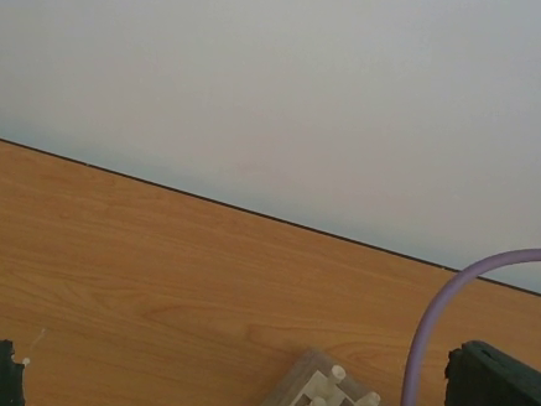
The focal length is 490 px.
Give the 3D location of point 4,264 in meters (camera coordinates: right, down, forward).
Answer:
(-0.259, 0.060, 0.449)

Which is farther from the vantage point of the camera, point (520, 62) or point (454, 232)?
point (454, 232)

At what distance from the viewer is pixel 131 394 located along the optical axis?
402 millimetres

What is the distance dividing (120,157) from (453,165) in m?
0.440

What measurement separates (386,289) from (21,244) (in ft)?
1.465

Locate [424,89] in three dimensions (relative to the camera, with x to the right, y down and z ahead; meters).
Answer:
(0.181, -0.135, 0.590)

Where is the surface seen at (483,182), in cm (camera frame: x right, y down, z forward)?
(28.5, -2.8, 67.5)

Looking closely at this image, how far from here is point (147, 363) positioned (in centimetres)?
43.0

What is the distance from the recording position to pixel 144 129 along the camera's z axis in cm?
60.6

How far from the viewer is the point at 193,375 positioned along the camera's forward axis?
44.0 cm

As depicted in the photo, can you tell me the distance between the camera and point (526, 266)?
0.776m

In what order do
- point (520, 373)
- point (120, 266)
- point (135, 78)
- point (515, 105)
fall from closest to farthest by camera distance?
point (520, 373) → point (120, 266) → point (135, 78) → point (515, 105)

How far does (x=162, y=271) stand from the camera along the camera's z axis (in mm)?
521

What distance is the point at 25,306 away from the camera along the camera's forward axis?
42.4cm

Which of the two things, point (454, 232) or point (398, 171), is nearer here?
point (398, 171)

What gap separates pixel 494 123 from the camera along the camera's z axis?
0.621 meters

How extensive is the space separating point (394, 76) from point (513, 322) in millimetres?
386

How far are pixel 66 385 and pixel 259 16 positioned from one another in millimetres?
412

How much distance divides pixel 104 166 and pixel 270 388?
0.362 metres

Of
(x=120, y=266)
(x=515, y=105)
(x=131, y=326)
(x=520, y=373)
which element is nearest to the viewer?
(x=520, y=373)

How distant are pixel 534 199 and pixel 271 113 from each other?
38.9 centimetres

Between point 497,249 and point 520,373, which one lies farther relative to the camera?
point 497,249

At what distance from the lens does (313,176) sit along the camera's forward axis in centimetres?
65.9
